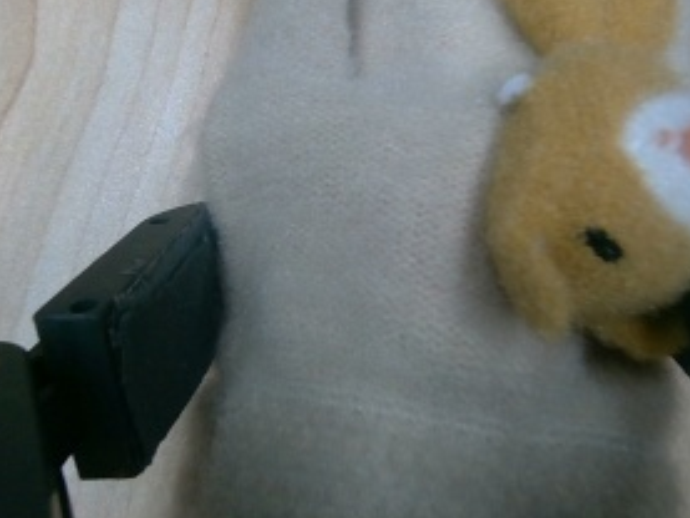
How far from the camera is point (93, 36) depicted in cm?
12.4

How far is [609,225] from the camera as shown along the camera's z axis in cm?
6.1

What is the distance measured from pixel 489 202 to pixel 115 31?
10.0cm

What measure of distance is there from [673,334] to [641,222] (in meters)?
0.024

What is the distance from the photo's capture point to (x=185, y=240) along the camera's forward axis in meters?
0.084

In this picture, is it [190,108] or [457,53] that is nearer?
[457,53]

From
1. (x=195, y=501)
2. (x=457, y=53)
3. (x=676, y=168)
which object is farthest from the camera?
(x=195, y=501)

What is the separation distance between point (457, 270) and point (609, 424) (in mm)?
30

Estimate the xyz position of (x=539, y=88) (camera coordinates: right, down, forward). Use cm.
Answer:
(2.4, -2.1, 6.4)

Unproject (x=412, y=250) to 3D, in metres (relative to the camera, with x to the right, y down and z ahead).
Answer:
(0.009, -0.001, 0.074)

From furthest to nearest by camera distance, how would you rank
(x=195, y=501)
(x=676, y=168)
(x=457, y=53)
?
(x=195, y=501)
(x=457, y=53)
(x=676, y=168)

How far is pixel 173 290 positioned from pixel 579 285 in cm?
5.4

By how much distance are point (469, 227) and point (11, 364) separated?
0.190 feet

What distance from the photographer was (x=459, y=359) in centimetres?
6.8

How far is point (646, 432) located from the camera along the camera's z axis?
0.235 feet

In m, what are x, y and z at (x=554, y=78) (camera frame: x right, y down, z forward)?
(0.025, -0.022, 0.063)

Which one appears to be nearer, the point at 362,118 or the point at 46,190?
the point at 362,118

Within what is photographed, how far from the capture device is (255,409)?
76mm

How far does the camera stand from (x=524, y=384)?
6.9cm

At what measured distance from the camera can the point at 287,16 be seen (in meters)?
0.090

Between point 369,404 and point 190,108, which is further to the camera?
point 190,108

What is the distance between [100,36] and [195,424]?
0.286ft

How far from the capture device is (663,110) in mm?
58
